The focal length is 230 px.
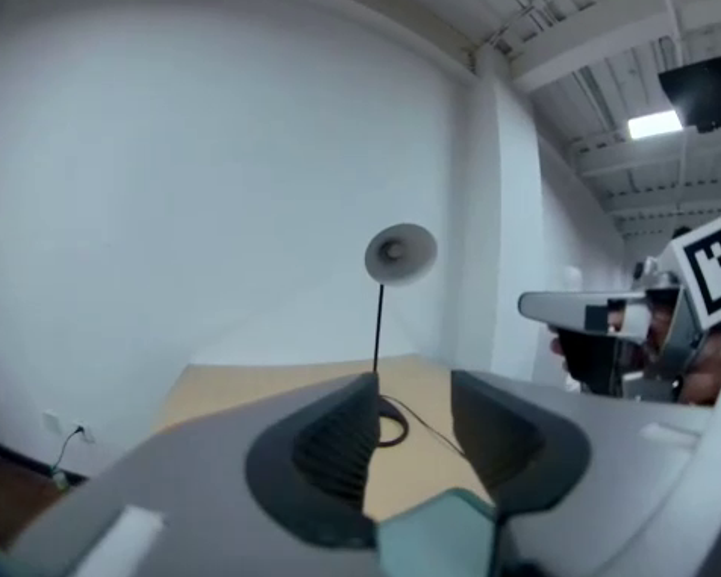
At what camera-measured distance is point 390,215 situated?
97.4 cm

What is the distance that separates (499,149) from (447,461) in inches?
54.32

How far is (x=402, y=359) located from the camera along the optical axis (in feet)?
3.365

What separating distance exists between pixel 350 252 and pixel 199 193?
0.602 metres

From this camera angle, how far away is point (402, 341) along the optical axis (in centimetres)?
105.3

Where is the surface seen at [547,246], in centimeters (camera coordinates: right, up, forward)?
(160.1, 33.5, 154.1)

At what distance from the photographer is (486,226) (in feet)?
3.392

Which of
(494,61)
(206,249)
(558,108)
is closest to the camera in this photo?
(206,249)

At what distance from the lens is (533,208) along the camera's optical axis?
3.521 ft

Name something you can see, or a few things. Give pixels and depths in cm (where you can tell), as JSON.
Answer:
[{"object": "counter", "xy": [234, 391], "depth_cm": 61.5}, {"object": "tray", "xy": [438, 561]}]

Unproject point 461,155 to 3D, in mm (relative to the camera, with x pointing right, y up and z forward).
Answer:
(575, 781, 1107)

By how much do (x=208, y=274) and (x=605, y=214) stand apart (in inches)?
200.19

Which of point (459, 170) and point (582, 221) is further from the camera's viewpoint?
point (582, 221)

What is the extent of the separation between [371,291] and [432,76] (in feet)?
4.331

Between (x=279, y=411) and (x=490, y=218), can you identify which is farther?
(x=490, y=218)

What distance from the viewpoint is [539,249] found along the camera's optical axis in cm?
111.0

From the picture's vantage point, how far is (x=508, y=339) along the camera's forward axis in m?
1.034

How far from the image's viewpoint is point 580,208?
6.245 feet
